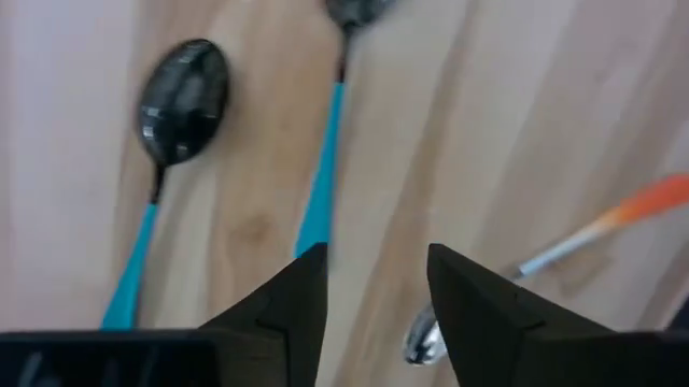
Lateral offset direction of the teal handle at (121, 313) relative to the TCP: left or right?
left
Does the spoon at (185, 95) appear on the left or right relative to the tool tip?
left
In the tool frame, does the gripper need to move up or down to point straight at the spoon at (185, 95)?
up
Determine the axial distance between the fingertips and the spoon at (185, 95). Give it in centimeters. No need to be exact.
5
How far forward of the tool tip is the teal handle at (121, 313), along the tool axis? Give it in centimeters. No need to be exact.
5
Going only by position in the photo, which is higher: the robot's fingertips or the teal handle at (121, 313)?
the robot's fingertips
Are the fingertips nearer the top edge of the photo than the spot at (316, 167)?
no
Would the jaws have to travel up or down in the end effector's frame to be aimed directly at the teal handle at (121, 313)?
down
